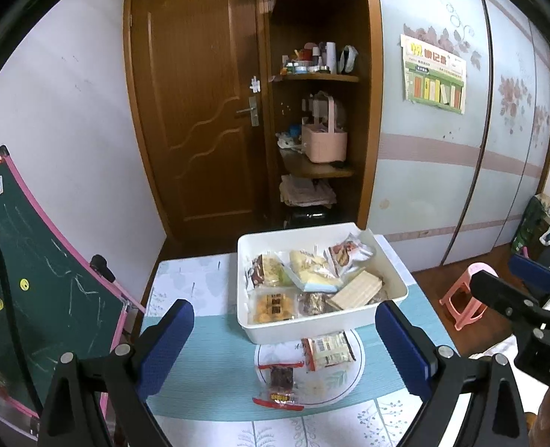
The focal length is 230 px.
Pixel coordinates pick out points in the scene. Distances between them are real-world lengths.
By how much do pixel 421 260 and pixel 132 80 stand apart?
86.67 inches

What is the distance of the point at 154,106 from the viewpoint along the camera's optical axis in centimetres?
117.7

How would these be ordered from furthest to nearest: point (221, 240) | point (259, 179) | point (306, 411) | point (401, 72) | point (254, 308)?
point (221, 240) > point (259, 179) > point (401, 72) > point (254, 308) > point (306, 411)

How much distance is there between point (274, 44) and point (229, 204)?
1.136 m

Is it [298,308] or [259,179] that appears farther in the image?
[259,179]

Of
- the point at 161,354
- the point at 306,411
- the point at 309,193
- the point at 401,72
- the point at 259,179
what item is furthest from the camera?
the point at 259,179

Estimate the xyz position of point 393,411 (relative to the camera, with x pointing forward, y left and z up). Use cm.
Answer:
(24.4, -19.5, -30.7)

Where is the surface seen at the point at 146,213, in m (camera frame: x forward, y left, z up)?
(1.389, 0.879, 0.079)

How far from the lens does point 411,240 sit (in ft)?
3.745

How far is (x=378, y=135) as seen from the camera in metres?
0.783

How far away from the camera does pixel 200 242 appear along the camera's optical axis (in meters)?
1.700

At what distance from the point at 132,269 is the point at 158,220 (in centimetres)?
52.2

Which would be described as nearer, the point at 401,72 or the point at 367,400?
the point at 367,400

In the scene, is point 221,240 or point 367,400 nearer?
point 367,400

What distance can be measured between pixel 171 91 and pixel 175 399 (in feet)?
4.897

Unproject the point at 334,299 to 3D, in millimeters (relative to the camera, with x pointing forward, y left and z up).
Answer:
(421, -117, -147)

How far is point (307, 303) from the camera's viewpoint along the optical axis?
431 mm

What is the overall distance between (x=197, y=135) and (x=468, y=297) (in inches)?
81.09

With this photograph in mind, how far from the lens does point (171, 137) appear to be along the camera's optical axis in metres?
1.310

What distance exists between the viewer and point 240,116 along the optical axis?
1.295m

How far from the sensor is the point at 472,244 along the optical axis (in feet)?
4.084

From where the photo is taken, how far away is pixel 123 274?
104.2 cm

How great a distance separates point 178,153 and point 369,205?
1.202 meters
